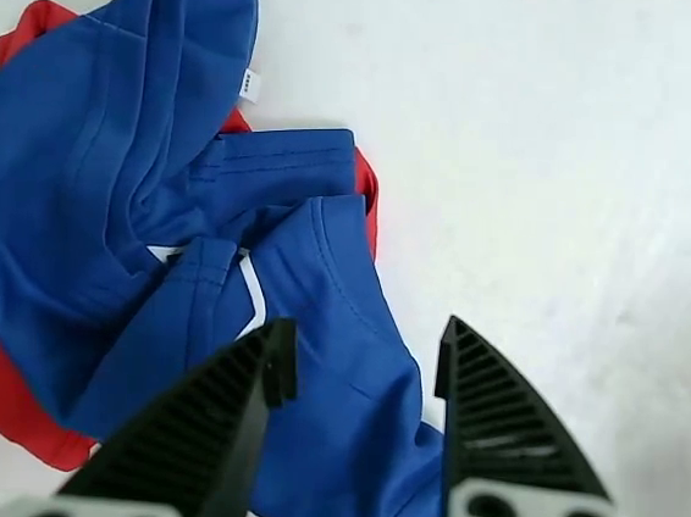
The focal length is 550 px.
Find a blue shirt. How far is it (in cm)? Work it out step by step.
Location: (116, 149)
Edge pixels: (1, 344), (365, 235)
Apparent span = sqrt((365 - 1)^2 + (344 - 235)^2) = 380 px
Physical span ≈ 13.9 cm
Depth = focal length * physical span / apparent span = 550 * 13.9 / 380 = 20.1 cm
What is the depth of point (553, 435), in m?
0.09
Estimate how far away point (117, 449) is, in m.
0.09
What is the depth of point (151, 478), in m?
0.08
